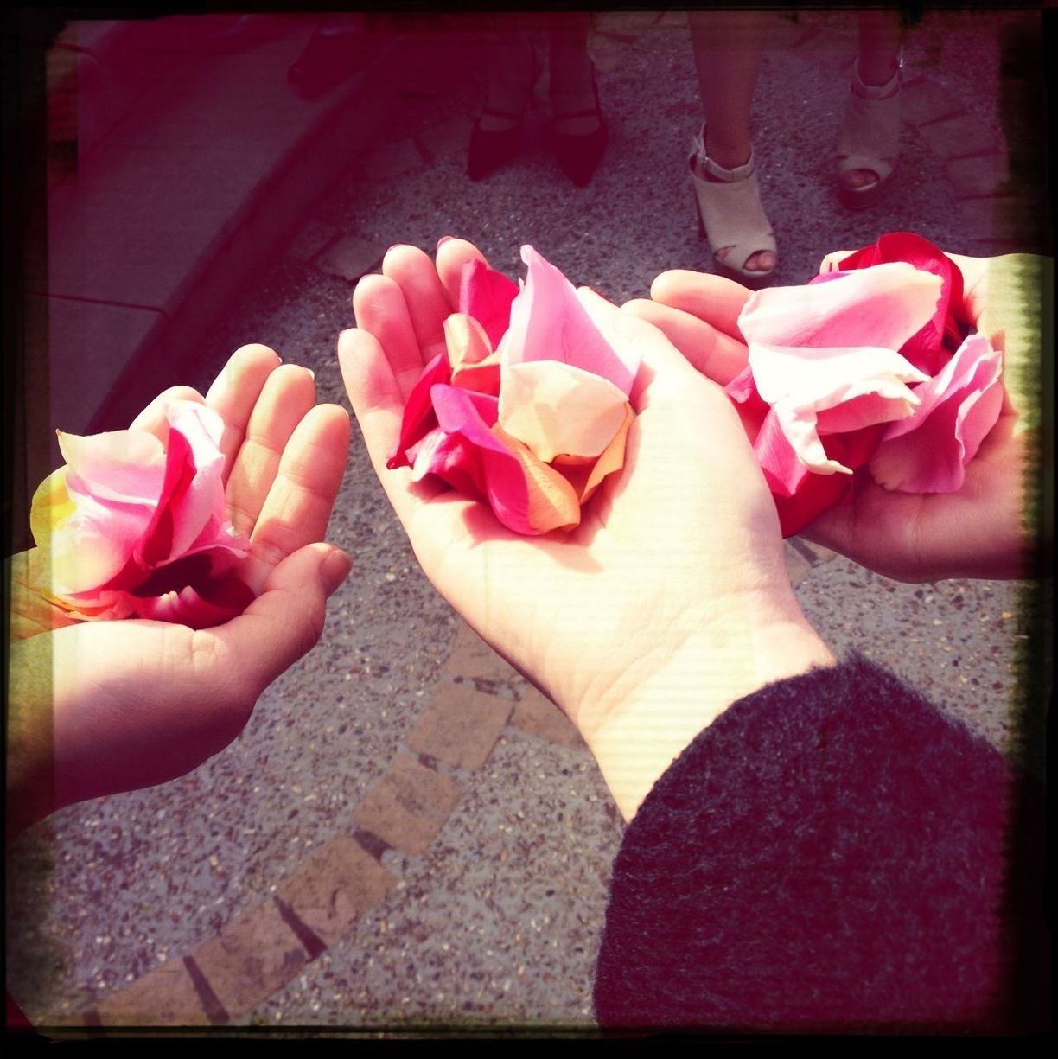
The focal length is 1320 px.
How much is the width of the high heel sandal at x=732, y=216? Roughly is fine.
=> 8 centimeters.
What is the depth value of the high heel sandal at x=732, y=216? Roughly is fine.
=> 150 centimeters.
